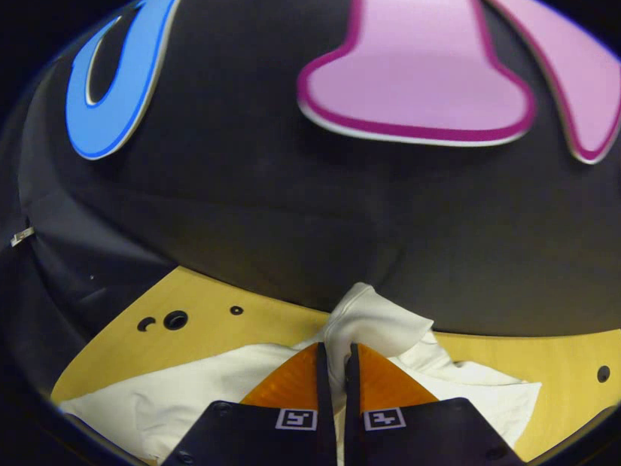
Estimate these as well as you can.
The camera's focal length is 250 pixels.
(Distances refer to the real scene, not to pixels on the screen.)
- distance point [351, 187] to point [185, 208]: 18.7 centimetres
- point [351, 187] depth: 16.4 centimetres
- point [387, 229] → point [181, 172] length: 19.6 centimetres
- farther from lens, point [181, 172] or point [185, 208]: Point [185, 208]
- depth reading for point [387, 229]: 18.3 centimetres
